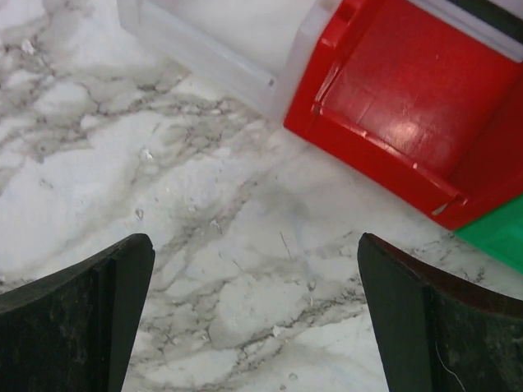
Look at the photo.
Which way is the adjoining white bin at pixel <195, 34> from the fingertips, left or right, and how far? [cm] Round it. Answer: Left: 4 centimetres
